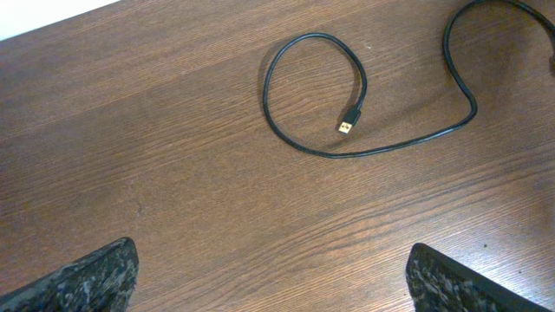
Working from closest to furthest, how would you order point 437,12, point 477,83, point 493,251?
point 493,251, point 477,83, point 437,12

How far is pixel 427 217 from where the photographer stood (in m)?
0.310

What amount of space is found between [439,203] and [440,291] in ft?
0.885

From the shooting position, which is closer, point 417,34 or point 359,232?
point 359,232

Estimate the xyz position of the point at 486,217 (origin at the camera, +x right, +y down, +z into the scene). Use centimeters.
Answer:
(23.0, 6.8, 30.7)

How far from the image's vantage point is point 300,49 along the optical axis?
36.4 cm

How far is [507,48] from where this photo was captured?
0.352 m

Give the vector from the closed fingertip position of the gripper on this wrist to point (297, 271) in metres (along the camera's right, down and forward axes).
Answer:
(0.022, 0.091, 0.208)

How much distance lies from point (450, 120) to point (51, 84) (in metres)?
0.509

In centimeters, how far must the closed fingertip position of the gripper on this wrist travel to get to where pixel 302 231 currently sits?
22.5

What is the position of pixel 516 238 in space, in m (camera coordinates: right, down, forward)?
(0.258, 0.089, 0.301)

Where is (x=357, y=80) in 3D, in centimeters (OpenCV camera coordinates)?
(9.9, -9.6, 35.1)

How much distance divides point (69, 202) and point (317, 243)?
0.295 meters

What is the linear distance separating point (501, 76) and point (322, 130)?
0.233 meters

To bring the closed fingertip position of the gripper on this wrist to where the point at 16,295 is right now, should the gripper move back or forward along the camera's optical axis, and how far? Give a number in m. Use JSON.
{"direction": "back", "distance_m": 0.038}

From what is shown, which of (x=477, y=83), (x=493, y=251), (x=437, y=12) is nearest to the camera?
(x=493, y=251)

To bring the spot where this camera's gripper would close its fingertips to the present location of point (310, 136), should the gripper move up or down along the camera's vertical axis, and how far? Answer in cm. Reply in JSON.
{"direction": "up", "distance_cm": 5.8}

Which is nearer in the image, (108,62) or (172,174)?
(172,174)

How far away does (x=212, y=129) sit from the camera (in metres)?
0.344

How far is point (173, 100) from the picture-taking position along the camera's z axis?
0.355 metres

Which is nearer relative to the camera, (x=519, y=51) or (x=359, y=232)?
(x=359, y=232)

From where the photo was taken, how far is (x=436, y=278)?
81 millimetres

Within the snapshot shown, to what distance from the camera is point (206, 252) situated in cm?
31.2

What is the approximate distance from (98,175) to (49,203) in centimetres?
6.4

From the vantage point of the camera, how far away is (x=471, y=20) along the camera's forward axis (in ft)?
1.191

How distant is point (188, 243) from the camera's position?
0.315 meters

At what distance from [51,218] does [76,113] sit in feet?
0.435
